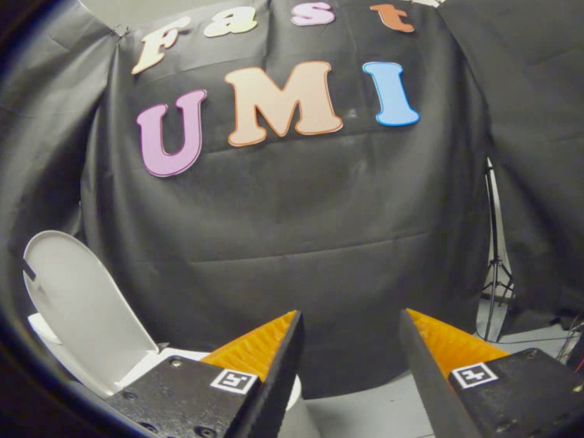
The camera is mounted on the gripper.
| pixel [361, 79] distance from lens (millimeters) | 721 |
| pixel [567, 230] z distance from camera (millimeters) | 499 |
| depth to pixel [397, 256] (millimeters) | 696 |
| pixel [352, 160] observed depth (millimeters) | 716 |
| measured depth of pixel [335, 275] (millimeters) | 701 |
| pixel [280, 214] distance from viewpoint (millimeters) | 715 |
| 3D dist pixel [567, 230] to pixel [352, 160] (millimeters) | 923 |
